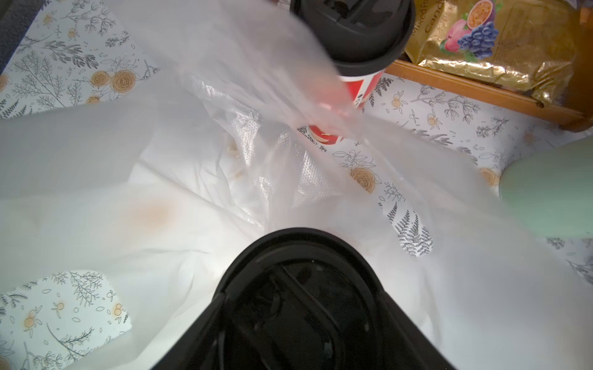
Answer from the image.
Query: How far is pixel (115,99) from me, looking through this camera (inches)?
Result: Close to 13.0 in.
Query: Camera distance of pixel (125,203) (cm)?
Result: Estimated at 29.9 cm.
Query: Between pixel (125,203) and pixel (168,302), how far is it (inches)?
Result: Just about 5.7 in.
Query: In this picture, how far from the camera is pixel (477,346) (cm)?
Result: Roughly 25.6 cm from the viewpoint.
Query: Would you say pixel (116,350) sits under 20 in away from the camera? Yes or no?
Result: Yes.
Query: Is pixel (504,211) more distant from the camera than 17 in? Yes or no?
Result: No.
